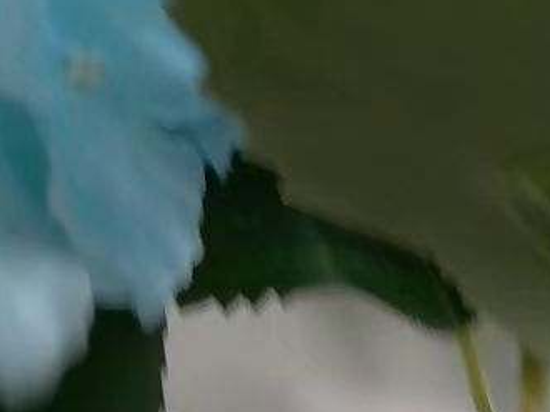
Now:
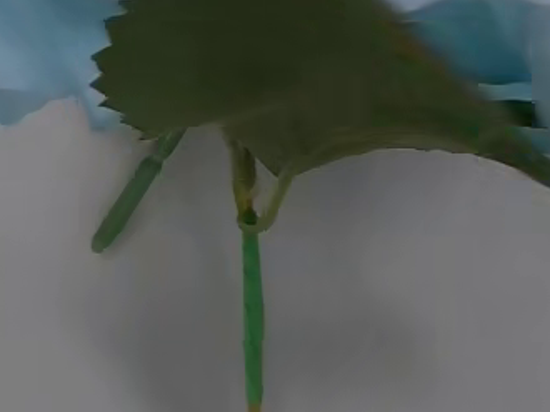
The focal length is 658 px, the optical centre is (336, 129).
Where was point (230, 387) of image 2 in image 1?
out of view
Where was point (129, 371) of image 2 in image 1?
out of view
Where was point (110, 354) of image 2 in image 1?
out of view
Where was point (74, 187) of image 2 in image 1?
out of view
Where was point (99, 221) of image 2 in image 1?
out of view
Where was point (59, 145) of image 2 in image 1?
out of view
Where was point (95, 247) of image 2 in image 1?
out of view
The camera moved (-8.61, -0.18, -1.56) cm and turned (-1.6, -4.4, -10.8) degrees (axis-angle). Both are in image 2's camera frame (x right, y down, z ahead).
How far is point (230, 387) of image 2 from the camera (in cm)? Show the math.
In image 1: out of view, so can't triangulate
Depth by eye ≈ 17.4 cm
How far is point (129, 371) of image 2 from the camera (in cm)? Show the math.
In image 1: out of view, so can't triangulate
Depth by eye ≈ 18.2 cm
